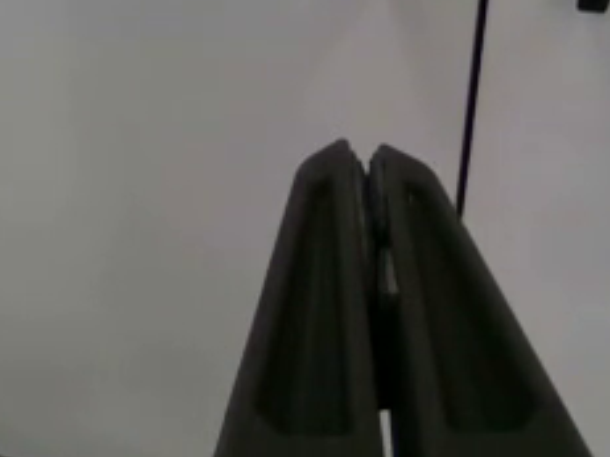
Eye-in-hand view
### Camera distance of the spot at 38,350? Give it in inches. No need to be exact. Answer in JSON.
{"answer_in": 24}

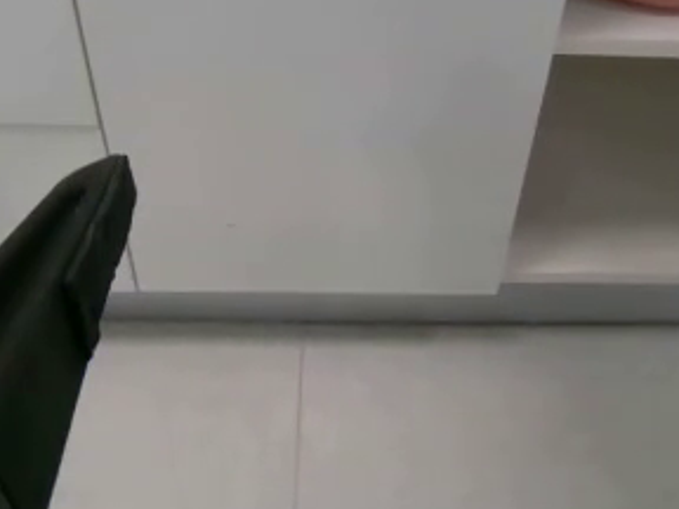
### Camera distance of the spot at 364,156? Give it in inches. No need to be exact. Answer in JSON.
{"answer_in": 28}

